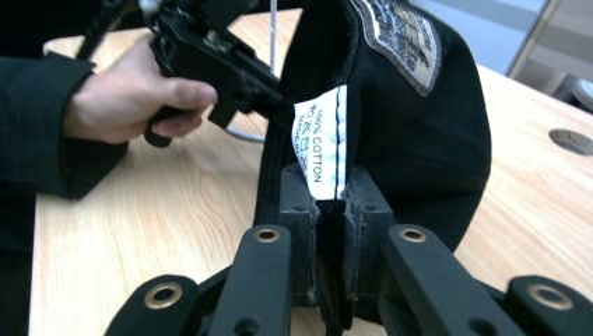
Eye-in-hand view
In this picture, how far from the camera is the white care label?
About 0.090 m
